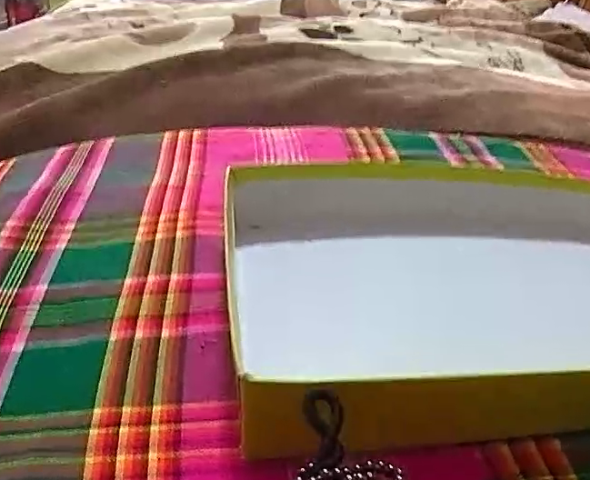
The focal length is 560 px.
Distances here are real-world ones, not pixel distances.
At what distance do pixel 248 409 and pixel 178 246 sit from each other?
0.137 m

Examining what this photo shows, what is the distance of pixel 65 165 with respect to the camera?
356 mm

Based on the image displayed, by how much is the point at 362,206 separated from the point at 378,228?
0.014 m

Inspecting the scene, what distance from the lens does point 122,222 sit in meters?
0.292

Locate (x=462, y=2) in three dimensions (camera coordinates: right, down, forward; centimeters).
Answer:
(49.9, -78.6, 161.1)

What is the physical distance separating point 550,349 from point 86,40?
0.912m

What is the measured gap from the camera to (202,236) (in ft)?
0.912

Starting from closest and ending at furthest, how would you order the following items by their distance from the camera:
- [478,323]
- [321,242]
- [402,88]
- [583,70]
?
[478,323] → [321,242] → [402,88] → [583,70]

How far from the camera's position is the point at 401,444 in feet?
0.532

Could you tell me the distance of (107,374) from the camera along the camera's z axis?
191mm

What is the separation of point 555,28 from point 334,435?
152.6 centimetres

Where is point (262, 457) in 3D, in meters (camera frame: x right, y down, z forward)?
(-0.010, 0.065, 0.160)

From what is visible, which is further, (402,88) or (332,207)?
(402,88)

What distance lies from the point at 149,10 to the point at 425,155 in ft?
3.900

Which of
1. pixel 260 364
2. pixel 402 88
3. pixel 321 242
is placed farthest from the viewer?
pixel 402 88

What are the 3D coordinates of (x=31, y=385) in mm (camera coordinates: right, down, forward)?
(-98, 48, 186)

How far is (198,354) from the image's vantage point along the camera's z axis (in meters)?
0.202

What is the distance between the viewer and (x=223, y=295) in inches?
9.27

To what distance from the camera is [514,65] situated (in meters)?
1.105

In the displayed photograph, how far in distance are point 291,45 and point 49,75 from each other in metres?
0.380

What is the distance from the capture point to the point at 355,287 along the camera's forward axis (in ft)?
0.787

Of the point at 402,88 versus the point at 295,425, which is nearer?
the point at 295,425

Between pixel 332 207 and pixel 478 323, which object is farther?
pixel 332 207
